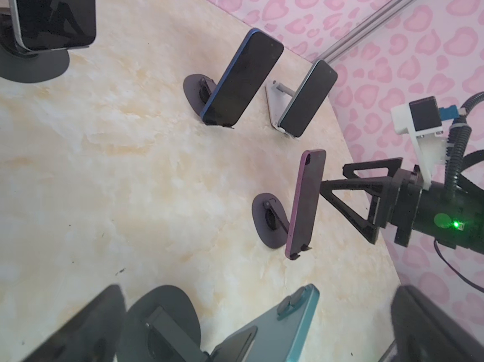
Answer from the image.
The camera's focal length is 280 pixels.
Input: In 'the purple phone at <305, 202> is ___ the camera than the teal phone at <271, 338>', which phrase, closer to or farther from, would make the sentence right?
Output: farther from
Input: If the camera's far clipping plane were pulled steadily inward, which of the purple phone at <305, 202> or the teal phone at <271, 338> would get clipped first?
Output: the purple phone
